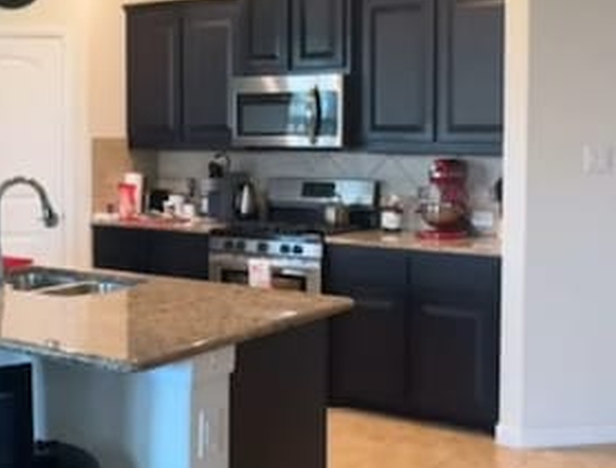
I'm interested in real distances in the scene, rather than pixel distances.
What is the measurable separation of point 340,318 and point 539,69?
1623 mm

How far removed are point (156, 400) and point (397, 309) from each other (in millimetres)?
2375

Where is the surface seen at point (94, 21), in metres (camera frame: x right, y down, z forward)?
(-1.30, -1.30, 6.04)

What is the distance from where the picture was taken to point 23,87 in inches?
231

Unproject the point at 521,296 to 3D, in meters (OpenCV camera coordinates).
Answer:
(0.94, 0.27, 4.51)

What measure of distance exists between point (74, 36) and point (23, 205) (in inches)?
41.3

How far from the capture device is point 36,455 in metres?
2.69

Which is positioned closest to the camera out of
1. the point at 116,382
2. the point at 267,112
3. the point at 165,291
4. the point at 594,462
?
the point at 116,382

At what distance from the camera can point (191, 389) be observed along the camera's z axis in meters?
2.61

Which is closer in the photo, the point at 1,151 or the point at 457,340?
the point at 457,340

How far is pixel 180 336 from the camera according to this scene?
2.66 m

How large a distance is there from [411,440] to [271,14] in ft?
7.97

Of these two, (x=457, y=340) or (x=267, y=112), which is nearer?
(x=457, y=340)

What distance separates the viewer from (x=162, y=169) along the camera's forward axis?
21.6 ft

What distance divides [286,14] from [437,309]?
1851 mm

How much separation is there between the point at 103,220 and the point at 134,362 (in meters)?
3.73

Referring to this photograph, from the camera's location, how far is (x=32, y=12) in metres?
5.85

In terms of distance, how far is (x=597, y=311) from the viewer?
4.62 metres

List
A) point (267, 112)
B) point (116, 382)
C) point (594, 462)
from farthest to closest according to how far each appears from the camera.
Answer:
point (267, 112), point (594, 462), point (116, 382)

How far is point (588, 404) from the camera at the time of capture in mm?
4667

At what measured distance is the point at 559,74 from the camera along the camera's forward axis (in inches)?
175

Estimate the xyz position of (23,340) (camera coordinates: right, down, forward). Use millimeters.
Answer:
(-735, 273, 2606)

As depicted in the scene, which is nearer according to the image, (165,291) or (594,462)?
(165,291)
